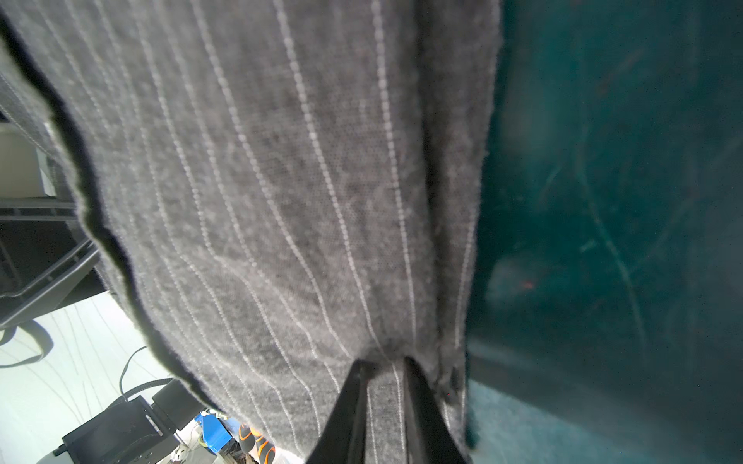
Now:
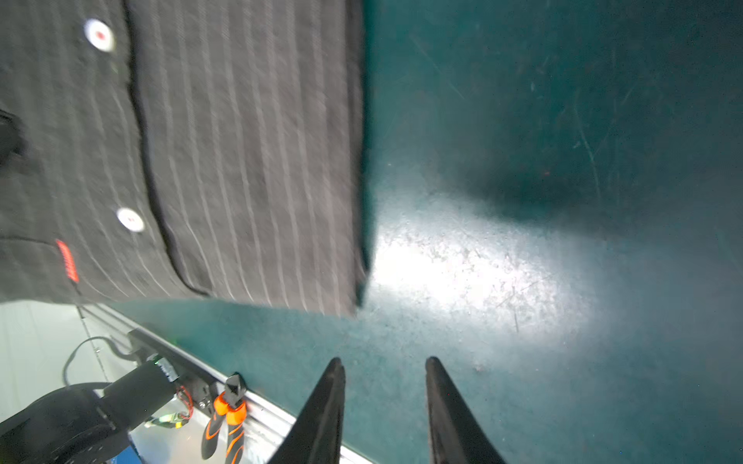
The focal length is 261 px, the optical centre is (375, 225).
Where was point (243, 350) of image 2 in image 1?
hidden
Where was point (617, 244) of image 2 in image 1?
[684, 425]
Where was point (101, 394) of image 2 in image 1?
[151, 401]
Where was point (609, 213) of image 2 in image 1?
[666, 374]
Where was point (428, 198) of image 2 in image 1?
hidden
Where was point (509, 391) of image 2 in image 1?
out of view
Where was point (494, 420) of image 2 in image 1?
out of view
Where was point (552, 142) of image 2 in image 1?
[533, 232]
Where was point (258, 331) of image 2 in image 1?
hidden
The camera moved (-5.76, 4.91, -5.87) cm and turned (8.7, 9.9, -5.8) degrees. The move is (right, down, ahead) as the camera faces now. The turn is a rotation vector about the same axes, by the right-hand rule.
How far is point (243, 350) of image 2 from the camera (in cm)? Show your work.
In image 1: hidden, so can't triangulate
Depth by eye: about 29.5 cm
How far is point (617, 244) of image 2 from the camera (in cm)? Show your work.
In image 1: (684, 425)
Lens distortion: small, but non-square pixels can throw off triangulation
Depth by eye: about 12.0 cm
